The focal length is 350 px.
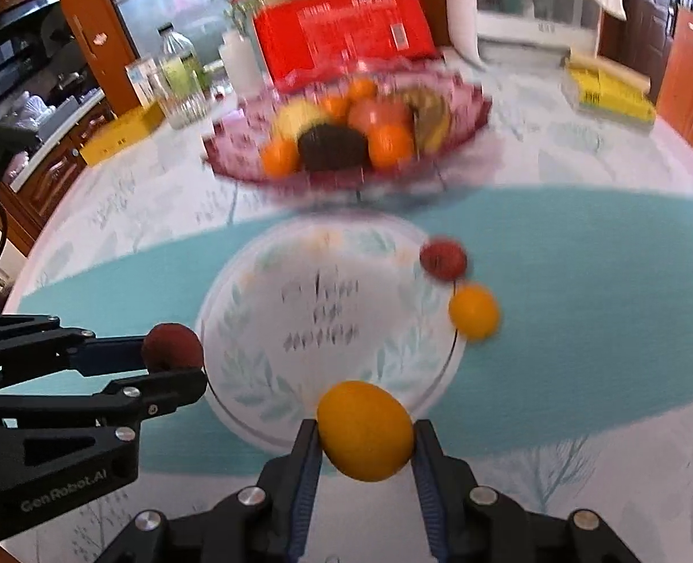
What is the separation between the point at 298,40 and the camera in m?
0.456

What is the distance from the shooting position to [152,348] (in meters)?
0.150

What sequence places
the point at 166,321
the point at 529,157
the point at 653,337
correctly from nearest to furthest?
the point at 653,337 → the point at 166,321 → the point at 529,157

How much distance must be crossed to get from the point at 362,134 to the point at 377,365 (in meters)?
0.196

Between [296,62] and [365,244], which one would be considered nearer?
[365,244]

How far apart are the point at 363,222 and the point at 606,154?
0.318 meters

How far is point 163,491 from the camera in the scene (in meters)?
0.184

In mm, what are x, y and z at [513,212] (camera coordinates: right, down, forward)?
(143, -64, 276)

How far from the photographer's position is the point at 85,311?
0.307 m

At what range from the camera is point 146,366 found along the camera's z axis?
161 mm

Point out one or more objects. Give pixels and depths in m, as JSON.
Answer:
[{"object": "red fruit", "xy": [173, 345], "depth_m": 0.152}, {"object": "yellow book", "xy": [608, 93], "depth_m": 0.336}, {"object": "round table", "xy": [651, 299], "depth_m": 0.204}]

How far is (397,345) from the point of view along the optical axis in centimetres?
22.1

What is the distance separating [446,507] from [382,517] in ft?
0.398

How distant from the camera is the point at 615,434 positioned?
155 mm

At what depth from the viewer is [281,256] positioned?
287mm

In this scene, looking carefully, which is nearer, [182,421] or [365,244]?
[182,421]

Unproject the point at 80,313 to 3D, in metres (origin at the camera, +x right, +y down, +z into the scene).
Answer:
(-0.296, 0.022, 0.307)

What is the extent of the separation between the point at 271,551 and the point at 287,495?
0.64 inches
